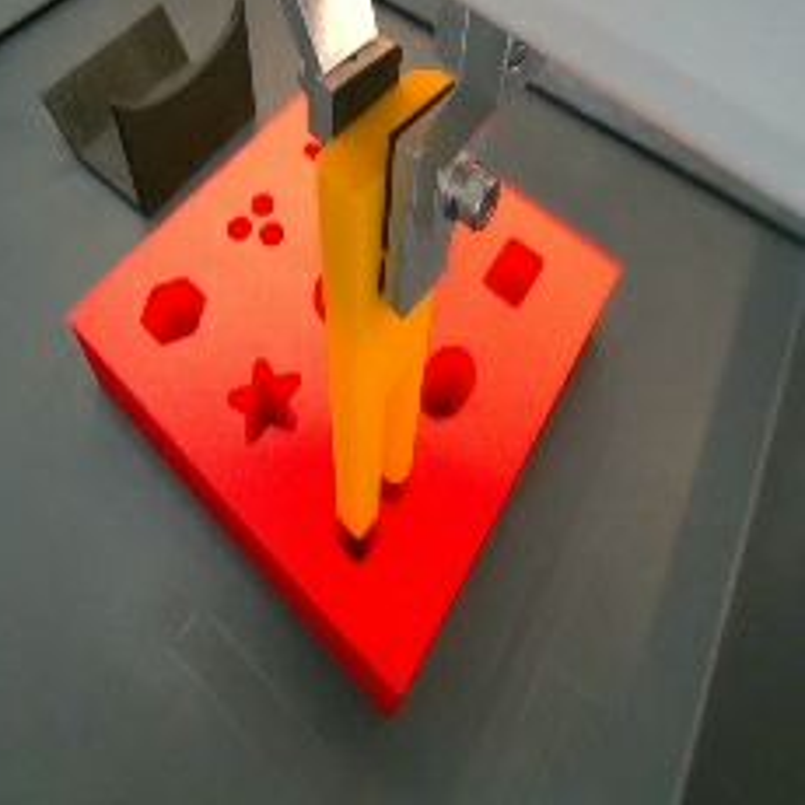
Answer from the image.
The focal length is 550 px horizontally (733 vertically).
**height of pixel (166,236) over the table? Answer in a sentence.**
It's 4.9 centimetres up.

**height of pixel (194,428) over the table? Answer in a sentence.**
Its height is 4.8 centimetres.

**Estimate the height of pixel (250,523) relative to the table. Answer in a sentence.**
Its height is 4.8 centimetres.

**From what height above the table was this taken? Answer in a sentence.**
It's 28.9 centimetres up.

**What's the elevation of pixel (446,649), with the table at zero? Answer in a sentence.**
It's 0.0 centimetres up.

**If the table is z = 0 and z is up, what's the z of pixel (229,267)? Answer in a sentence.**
Its height is 4.8 centimetres.

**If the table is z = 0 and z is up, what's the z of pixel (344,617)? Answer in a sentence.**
It's 4.8 centimetres up.

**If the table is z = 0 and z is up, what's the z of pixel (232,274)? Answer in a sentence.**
It's 4.8 centimetres up.

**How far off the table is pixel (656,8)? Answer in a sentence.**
Its height is 25.7 centimetres.

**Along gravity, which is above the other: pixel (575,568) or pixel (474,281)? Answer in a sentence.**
It's pixel (474,281).

